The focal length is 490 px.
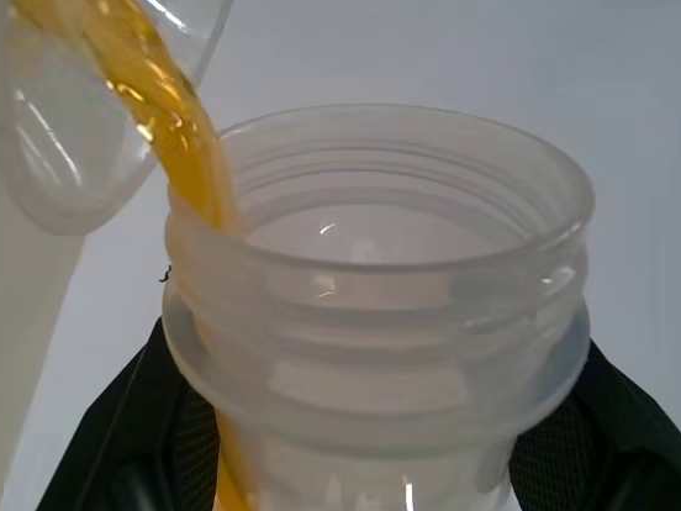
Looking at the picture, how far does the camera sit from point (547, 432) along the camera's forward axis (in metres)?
0.07

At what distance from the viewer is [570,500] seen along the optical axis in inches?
2.70

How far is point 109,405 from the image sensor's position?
6.2 cm

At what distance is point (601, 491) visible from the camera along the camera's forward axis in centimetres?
6.5

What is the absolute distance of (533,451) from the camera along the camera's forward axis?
0.237ft

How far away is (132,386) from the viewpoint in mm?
65

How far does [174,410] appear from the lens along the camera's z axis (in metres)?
0.06

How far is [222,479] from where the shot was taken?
73 millimetres
